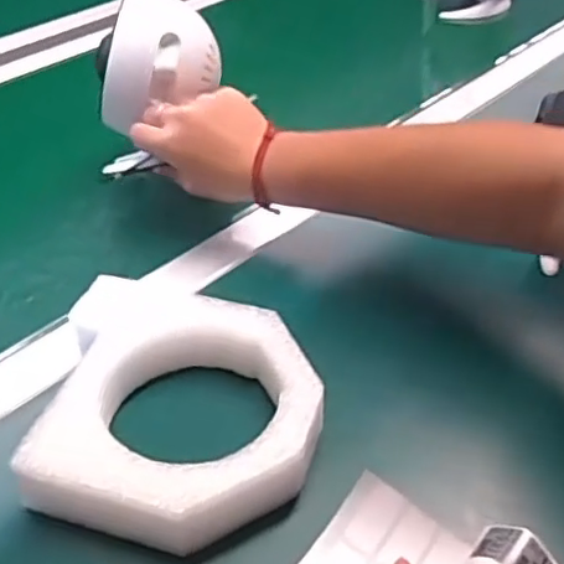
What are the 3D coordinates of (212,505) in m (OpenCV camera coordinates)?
(-0.033, 0.106, 0.362)

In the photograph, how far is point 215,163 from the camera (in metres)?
0.529

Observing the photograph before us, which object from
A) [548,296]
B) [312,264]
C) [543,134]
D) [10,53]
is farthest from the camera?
[10,53]

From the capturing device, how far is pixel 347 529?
37.3 cm

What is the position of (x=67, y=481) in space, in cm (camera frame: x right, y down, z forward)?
(-10.5, 9.8, 37.0)

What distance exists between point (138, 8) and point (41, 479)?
1.164 feet

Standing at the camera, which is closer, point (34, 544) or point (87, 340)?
point (34, 544)

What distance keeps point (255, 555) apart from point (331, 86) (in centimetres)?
83.9

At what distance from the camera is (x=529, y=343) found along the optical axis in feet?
1.624

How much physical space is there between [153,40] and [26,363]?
0.256m

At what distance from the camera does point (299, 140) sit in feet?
1.699

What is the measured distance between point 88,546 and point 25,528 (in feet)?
0.121

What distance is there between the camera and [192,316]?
45.7 cm

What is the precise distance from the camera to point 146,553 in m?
0.378

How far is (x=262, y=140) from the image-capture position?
537 millimetres

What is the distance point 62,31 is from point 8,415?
64.9cm

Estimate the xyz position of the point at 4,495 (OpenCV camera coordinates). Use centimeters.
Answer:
(-15.1, 11.6, 41.0)

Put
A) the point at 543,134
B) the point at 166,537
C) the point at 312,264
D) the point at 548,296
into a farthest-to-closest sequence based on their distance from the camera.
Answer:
the point at 312,264 → the point at 548,296 → the point at 543,134 → the point at 166,537

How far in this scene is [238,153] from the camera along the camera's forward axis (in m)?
0.525

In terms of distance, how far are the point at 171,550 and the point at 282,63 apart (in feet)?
2.745

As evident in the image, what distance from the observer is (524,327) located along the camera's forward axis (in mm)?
502

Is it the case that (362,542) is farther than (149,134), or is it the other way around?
(149,134)

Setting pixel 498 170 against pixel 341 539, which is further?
pixel 498 170
